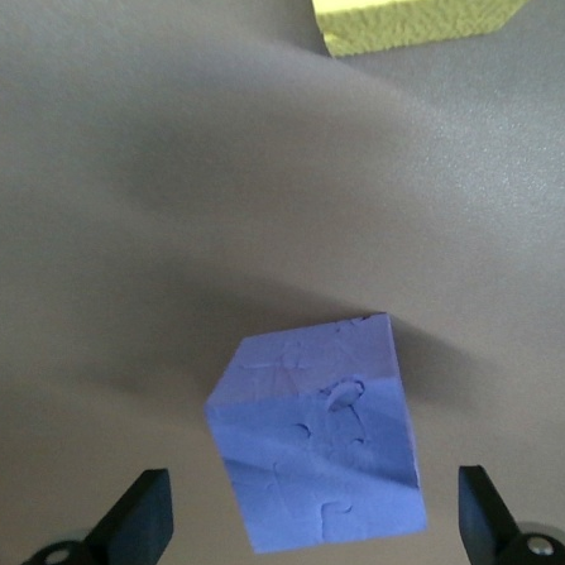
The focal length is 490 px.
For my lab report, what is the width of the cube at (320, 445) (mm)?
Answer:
61
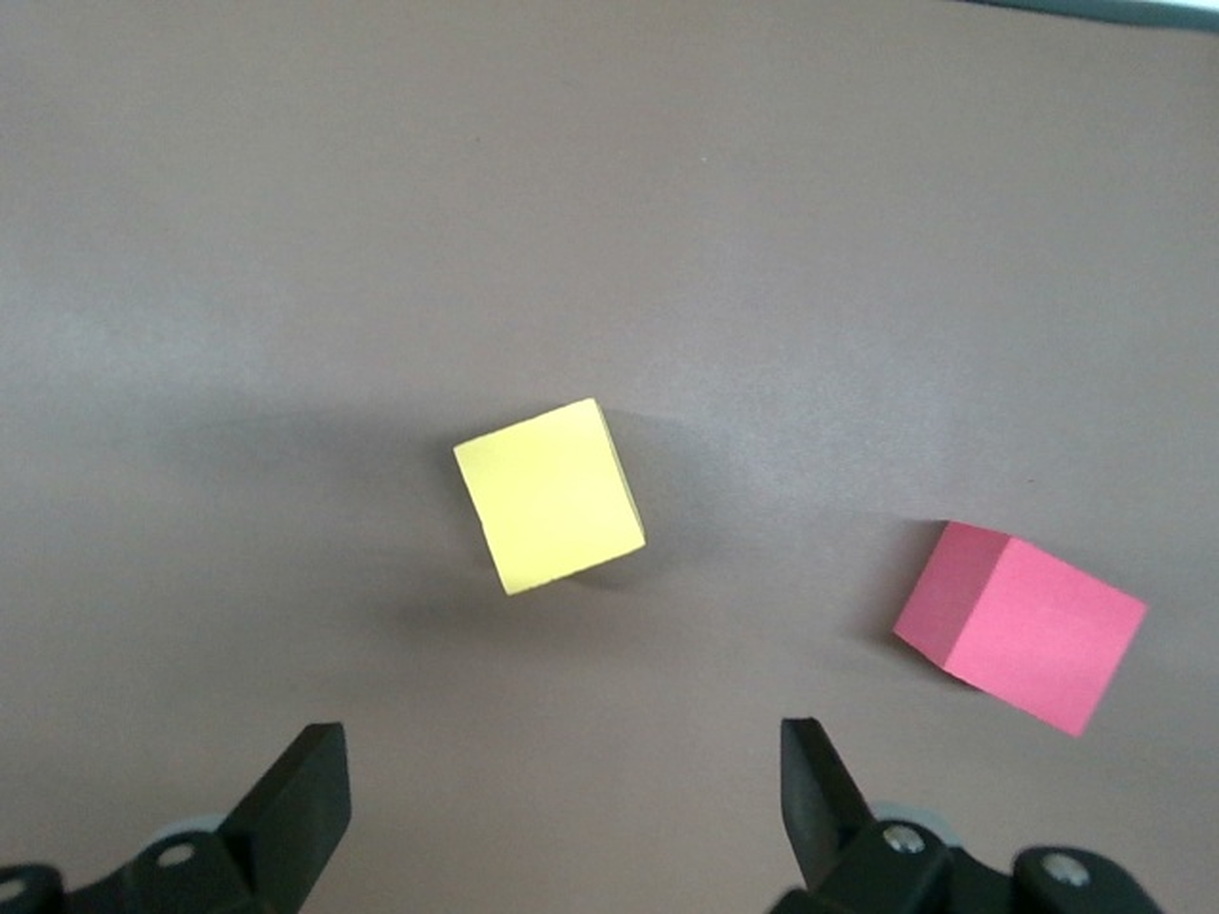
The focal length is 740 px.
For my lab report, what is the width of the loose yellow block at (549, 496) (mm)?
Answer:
60
